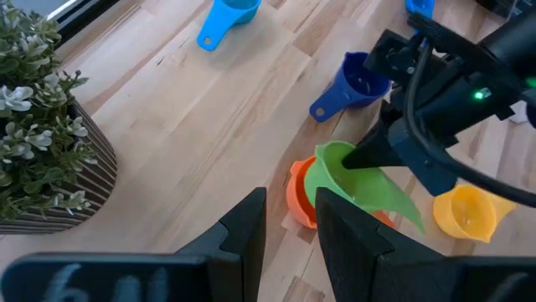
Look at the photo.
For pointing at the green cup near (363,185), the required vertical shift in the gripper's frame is down.
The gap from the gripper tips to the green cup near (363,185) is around 211 mm.
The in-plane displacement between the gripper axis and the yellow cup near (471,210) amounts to 276 mm to the right and 151 mm down.
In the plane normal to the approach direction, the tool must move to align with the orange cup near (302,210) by 26 mm to the right and 106 mm down.
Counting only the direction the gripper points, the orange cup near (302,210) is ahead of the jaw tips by 165 mm.
